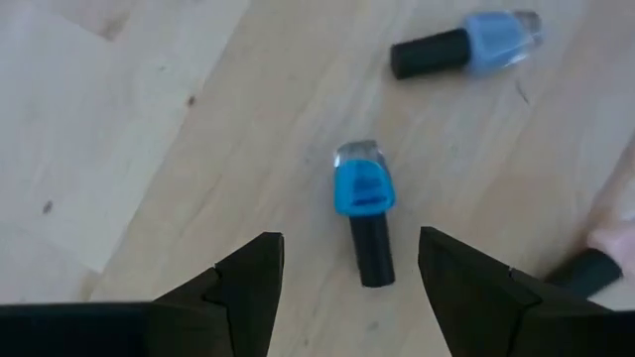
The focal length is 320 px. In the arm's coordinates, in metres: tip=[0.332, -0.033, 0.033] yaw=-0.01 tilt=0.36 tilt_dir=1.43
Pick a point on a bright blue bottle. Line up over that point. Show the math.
Bright blue bottle: at (364, 201)
Going straight down, the gripper lands at: (336, 222)
Error right in the picture ≈ 0.010 m
Error up in the picture ≈ 0.011 m
Picture right, in the arm's axes = (cos(yaw), sin(yaw)) = (cos(-0.01), sin(-0.01)) = (1.000, -0.010)
Picture up, in the arm's axes = (-sin(yaw), cos(yaw)) = (0.010, 1.000)
Move = error right × picture right + error up × picture up = 0.010 × (1.000, -0.010) + 0.011 × (0.010, 1.000) = (0.010, 0.011) m
Goal = tip + move = (0.332, -0.033) + (0.010, 0.011) = (0.342, -0.022) m
Distance to move = √(0.010² + 0.011²) = 0.015 m
Already lined up (within 0.02 m)? 0.015 < 0.02, so yes
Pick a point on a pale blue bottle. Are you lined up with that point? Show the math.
Pale blue bottle: at (466, 49)
Going straight down, the gripper lands at: (336, 222)
Error right in the picture ≈ 0.054 m
Error up in the picture ≈ 0.077 m
Picture right, in the arm's axes = (cos(yaw), sin(yaw)) = (cos(-0.01), sin(-0.01)) = (1.000, -0.010)
Picture up, in the arm's axes = (-sin(yaw), cos(yaw)) = (0.010, 1.000)
Move = error right × picture right + error up × picture up = 0.054 × (1.000, -0.010) + 0.077 × (0.010, 1.000) = (0.055, 0.076) m
Goal = tip + move = (0.332, -0.033) + (0.055, 0.076) = (0.387, 0.043) m
Distance to move = √(0.055² + 0.076²) = 0.094 m
Lined up (within 0.02 m)? 0.094 ≥ 0.02, so no
